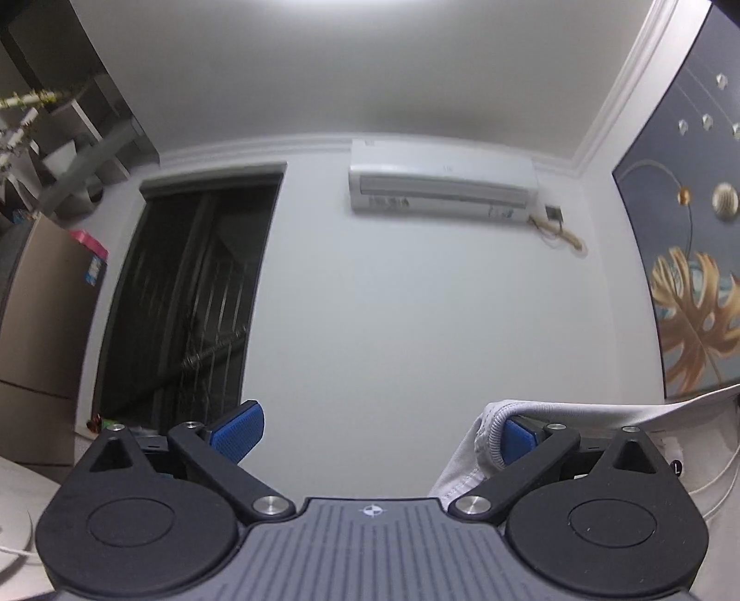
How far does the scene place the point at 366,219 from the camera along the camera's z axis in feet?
4.68

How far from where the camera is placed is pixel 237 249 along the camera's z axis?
154.2 cm

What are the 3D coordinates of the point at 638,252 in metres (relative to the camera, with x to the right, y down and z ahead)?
(1.047, -0.276, 1.058)

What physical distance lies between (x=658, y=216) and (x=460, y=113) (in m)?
0.94

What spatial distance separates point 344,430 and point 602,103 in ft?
5.74

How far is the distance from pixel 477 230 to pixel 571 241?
0.47 m

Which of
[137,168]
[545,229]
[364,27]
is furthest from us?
[137,168]

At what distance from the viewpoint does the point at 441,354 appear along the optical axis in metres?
1.26

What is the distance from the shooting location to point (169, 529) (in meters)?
0.05

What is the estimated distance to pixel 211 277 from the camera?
151.6 cm

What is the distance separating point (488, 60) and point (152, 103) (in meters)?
1.51

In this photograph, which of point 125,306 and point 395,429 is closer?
point 395,429

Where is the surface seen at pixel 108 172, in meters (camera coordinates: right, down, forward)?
(-1.638, -0.925, 1.505)

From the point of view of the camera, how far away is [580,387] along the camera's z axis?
1197 mm

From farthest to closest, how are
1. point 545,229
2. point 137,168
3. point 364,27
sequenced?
point 137,168
point 545,229
point 364,27

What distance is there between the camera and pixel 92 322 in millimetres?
1413

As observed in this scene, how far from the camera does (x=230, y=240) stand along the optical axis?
1.56 m

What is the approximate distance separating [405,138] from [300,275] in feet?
2.67

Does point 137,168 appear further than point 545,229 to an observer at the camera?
Yes

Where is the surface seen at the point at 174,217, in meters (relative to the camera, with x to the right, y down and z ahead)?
(-1.100, -0.572, 1.605)

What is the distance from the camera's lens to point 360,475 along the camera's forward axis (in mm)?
1146

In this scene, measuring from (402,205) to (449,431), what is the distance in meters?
0.92

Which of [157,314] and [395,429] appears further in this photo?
[157,314]
